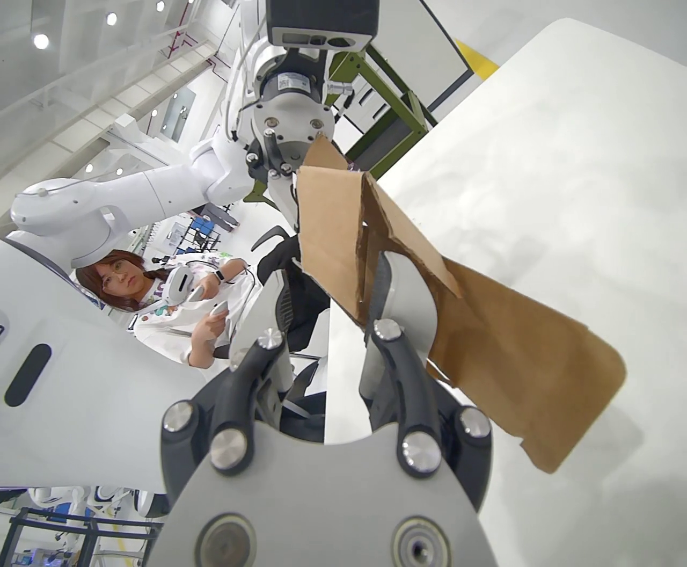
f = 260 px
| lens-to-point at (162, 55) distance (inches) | 201.9 |
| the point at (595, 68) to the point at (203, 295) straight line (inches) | 44.0 |
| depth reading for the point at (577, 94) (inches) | 11.4 |
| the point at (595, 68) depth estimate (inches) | 10.9 |
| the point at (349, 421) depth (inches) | 15.5 |
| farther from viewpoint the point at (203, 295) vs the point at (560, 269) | point at (203, 295) |
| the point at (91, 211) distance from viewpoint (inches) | 15.6 |
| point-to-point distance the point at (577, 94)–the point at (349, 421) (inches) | 21.5 |
